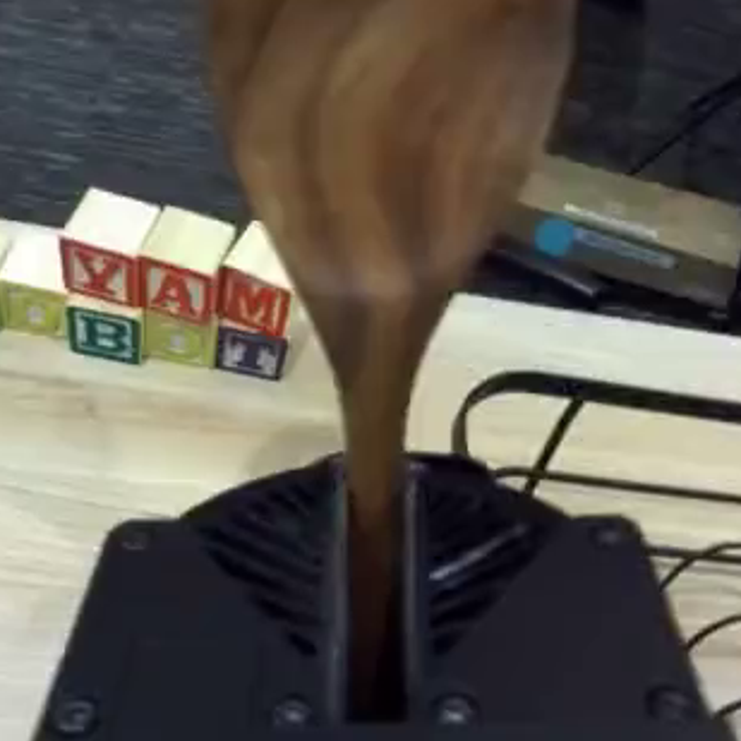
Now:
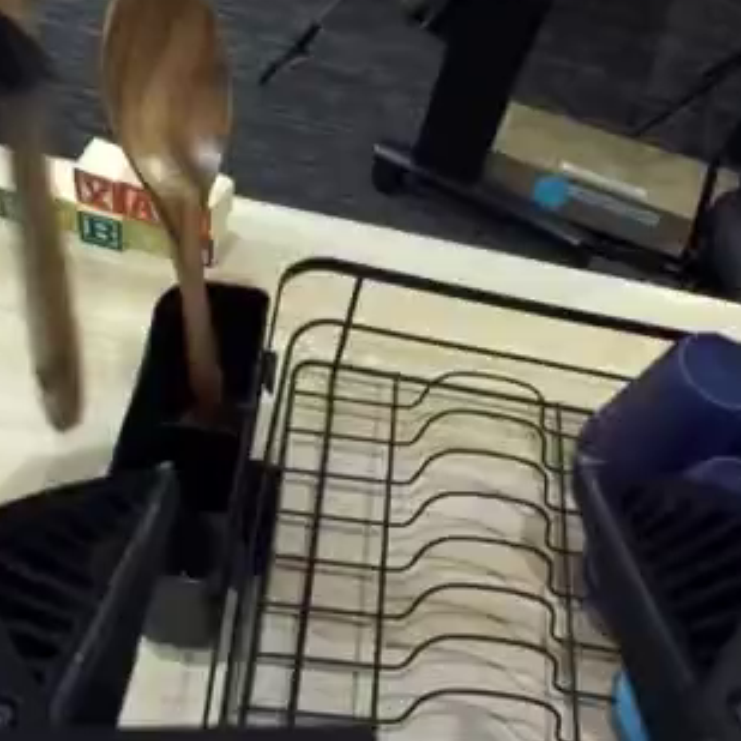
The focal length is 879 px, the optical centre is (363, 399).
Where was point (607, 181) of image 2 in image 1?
[616, 223]
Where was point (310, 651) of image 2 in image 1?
out of view
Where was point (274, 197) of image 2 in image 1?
hidden
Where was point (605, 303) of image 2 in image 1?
out of view
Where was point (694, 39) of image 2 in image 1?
[673, 72]
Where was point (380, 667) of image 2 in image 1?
out of view
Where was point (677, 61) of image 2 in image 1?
[660, 94]
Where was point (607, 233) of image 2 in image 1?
[619, 279]
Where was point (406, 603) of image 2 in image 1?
out of view
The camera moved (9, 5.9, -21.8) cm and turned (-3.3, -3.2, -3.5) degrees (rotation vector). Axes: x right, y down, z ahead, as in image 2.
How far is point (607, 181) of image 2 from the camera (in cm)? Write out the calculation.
Match in image 1: (616, 223)
Lens distortion: small
Corrected for the turn = (616, 223) rotated by (3.3, 3.2, 3.5) degrees = (686, 184)
Shift in x = 686 − 607 = 79 px
Pixels from centre = 686 − 363 = 323 px
Depth = (focal length × move right − pixels from centre × move ahead) / shift = (879 × 9 − 323 × (-21.8)) / 79 = (7911 − (-7041.4)) / 79 = 14952.4 / 79 = 189.3 cm
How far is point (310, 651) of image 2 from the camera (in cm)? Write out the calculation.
Match in image 1: out of view, so can't triangulate
Depth by eye ≈ 47.0 cm
